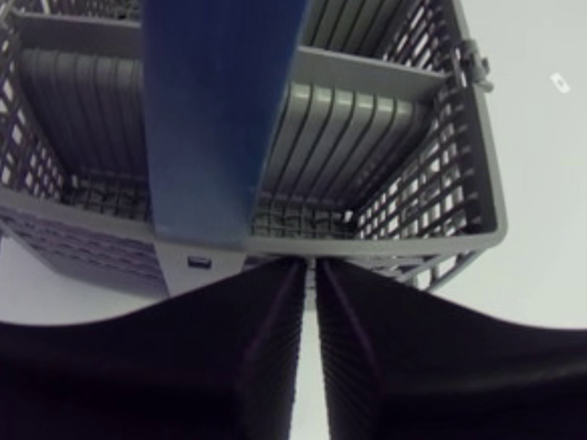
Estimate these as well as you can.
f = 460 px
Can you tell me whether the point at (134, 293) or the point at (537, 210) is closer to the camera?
The point at (134, 293).
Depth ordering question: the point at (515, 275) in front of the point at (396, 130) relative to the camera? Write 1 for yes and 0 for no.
0
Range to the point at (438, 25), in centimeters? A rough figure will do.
16 cm.
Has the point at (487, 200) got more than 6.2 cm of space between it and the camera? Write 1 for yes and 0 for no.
1
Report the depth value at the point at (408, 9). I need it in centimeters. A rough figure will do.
18 cm.
